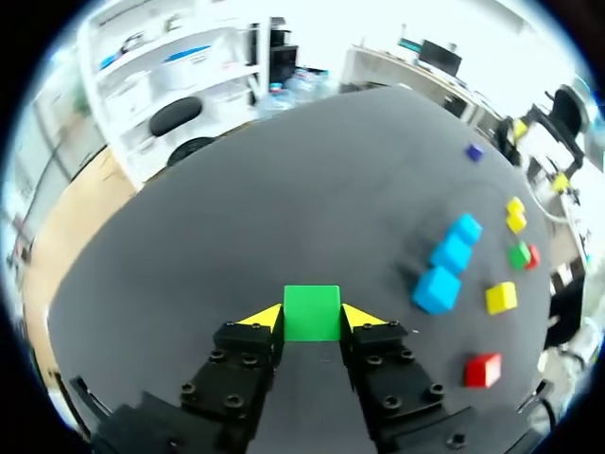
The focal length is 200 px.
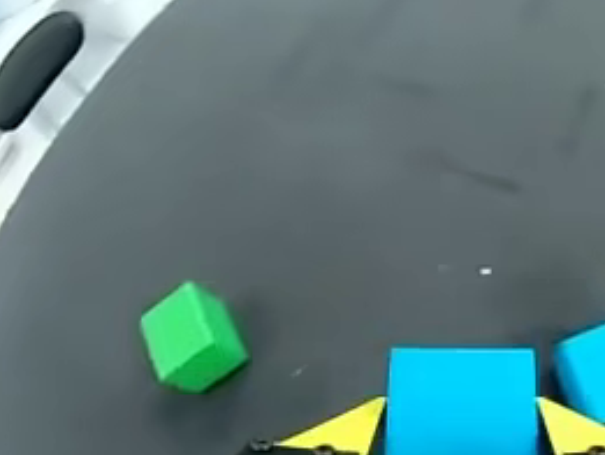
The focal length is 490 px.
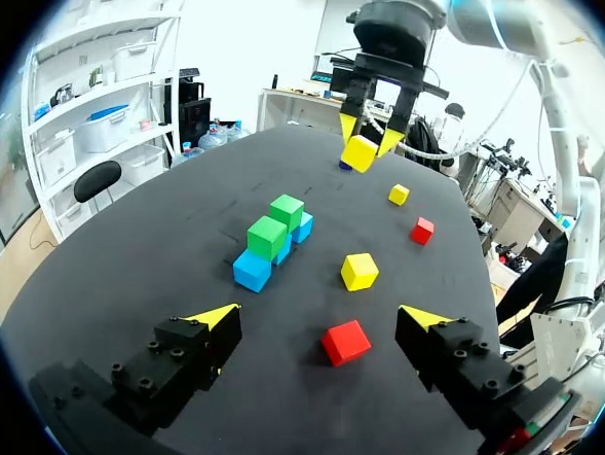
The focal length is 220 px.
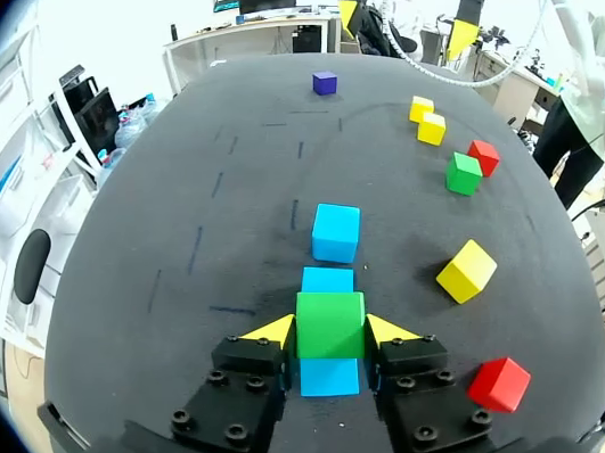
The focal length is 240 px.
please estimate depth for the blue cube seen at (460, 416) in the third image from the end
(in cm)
9.1 centimetres
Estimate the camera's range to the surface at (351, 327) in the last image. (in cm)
9.6 centimetres
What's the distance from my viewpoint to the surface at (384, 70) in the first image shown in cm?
219.3 centimetres
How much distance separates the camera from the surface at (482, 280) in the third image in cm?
27.3 centimetres
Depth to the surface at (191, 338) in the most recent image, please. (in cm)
14.9 centimetres
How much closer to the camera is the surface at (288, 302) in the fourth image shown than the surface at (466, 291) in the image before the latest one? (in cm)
8.8 centimetres
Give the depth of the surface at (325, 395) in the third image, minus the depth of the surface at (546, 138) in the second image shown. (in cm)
-5.0 centimetres
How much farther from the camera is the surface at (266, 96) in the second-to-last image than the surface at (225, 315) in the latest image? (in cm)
238.8 centimetres
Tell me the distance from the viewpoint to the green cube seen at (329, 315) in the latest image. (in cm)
9.8 centimetres
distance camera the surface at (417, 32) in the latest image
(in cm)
124.3 centimetres
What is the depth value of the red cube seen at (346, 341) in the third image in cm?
16.4 centimetres
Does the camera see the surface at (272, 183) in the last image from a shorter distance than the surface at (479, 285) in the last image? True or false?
False
